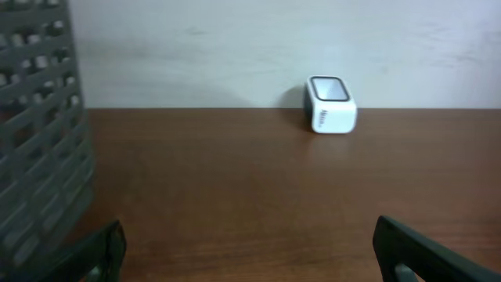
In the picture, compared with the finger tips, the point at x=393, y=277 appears lower.
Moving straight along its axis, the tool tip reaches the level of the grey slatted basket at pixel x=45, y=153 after 13 cm.
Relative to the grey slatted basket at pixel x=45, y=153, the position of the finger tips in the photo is lower.
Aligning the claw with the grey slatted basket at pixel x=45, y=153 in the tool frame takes 19 cm to the left and 4 cm down.
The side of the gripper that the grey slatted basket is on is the left.
